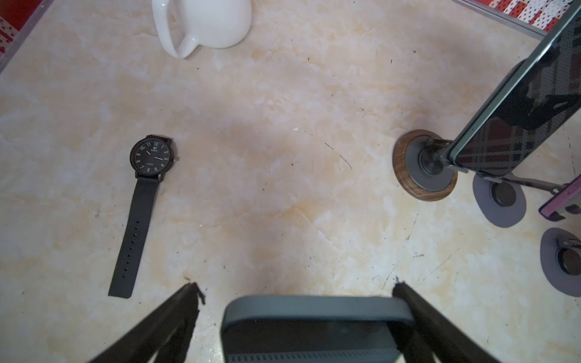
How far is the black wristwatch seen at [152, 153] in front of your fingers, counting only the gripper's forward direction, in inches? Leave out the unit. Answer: 5.7
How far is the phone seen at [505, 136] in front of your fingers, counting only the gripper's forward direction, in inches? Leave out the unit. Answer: 4.7
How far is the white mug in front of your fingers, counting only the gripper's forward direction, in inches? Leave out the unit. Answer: 8.4
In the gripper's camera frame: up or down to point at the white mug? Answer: up
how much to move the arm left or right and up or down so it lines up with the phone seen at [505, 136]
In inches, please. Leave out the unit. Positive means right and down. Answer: (7.7, -1.4)
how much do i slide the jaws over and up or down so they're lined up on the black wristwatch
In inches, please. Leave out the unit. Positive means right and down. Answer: (-6.0, -0.5)
